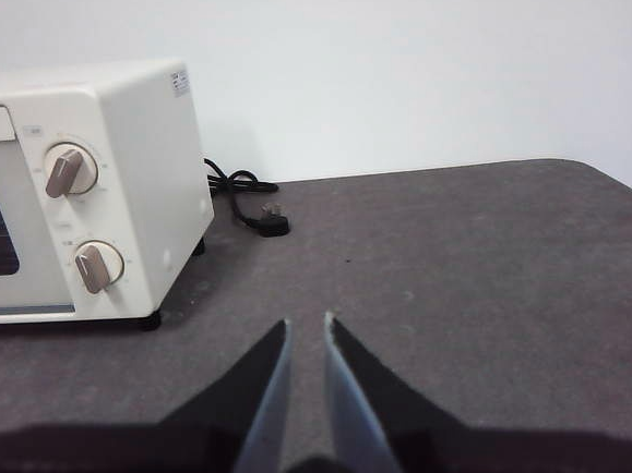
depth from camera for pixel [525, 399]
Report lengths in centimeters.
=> 32 cm
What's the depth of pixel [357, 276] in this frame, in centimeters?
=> 49 cm
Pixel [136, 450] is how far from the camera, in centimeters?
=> 5 cm
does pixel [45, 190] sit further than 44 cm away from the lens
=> no
